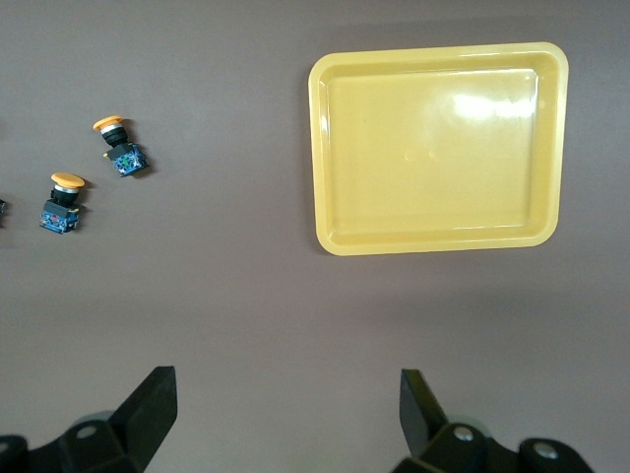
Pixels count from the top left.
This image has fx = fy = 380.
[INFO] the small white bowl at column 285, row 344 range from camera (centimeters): small white bowl not found
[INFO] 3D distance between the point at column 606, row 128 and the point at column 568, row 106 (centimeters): 6
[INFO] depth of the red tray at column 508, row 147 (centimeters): can't see any red tray
